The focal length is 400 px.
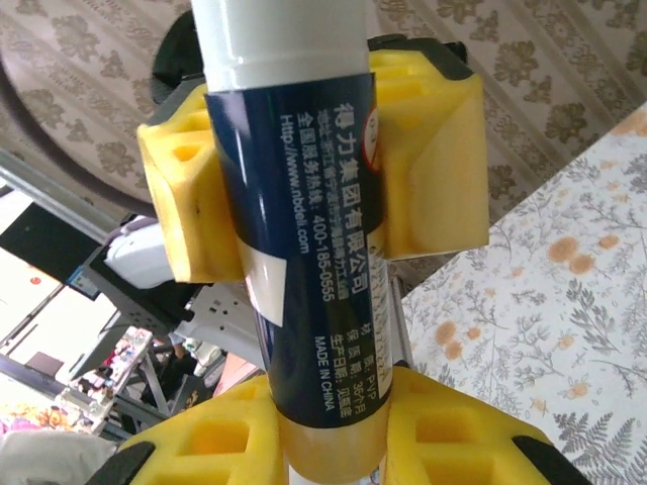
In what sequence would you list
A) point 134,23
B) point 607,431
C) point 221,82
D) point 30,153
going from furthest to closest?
point 30,153, point 134,23, point 607,431, point 221,82

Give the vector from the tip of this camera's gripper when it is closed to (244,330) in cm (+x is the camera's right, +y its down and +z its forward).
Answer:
(-9.8, 6.9, 37.3)

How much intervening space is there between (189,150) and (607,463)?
43.9 cm

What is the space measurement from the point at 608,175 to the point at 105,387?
3876 mm

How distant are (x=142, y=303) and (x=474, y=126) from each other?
0.409m

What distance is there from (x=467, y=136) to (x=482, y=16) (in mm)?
637

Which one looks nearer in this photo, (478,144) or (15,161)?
(478,144)

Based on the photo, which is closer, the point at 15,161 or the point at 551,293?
the point at 551,293

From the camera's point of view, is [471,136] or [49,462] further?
[49,462]

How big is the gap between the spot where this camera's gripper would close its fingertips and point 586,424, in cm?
39.9

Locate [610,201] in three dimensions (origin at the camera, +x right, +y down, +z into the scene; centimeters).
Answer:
(36.6, -5.2, 50.4)

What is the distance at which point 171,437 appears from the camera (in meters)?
0.066

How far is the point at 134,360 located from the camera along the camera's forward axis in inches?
137.95

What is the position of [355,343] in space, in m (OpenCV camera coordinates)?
(0.005, 0.016, 0.064)

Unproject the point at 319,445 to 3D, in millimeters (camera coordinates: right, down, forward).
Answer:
(-1, 37, 71)

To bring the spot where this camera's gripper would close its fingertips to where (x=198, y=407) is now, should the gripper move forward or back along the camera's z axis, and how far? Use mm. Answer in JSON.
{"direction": "back", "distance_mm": 20}

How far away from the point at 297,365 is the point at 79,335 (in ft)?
13.710

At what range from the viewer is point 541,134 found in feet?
2.171

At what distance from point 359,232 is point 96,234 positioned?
2.730 ft

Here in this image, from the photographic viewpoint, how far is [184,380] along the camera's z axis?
3541mm

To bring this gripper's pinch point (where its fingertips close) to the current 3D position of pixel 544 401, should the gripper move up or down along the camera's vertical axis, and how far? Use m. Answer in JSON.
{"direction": "down", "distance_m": 0.135}

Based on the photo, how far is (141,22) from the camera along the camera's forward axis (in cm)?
59.8

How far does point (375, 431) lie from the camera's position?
0.241 ft

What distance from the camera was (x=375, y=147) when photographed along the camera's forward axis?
5.8cm

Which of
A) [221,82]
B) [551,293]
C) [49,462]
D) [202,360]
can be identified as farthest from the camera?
[49,462]

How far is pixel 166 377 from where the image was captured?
3555 mm

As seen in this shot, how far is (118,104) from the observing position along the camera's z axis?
66.3cm
